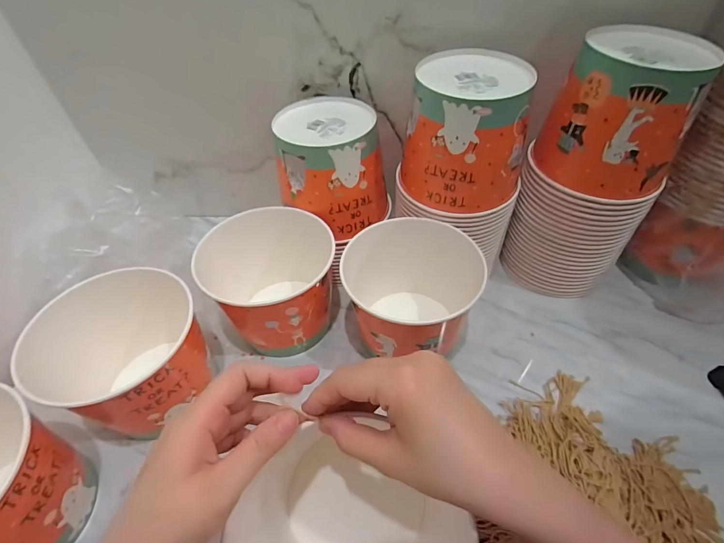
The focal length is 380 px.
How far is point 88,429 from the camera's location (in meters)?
0.454

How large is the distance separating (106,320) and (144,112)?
326mm

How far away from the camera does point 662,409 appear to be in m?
0.437

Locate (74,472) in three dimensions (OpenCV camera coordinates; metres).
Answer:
(-0.282, 0.199, 0.379)

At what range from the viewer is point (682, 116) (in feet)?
1.230

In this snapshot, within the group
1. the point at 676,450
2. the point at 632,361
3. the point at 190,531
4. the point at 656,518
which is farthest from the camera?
the point at 632,361

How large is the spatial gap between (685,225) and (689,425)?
0.248 meters

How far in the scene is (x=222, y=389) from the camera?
243mm

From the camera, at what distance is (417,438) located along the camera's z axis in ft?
0.658

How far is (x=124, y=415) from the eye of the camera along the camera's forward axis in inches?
14.45

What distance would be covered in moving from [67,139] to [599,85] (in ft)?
2.286

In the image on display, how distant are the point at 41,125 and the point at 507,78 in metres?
0.611

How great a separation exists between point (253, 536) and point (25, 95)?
2.013ft

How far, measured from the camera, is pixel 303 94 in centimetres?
55.5

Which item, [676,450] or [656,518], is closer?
[656,518]

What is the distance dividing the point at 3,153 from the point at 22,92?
0.295 ft

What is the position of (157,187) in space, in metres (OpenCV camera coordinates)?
(-0.351, -0.143, 0.688)

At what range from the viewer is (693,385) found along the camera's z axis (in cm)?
45.2

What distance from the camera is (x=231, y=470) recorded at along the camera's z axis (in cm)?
21.8

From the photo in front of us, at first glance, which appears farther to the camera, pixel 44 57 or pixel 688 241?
pixel 44 57

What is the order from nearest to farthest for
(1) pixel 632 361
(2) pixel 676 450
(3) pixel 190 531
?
(3) pixel 190 531 → (2) pixel 676 450 → (1) pixel 632 361

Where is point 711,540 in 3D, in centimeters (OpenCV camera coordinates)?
(33.8, 26.0, 33.9)

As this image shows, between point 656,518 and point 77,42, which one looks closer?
point 656,518
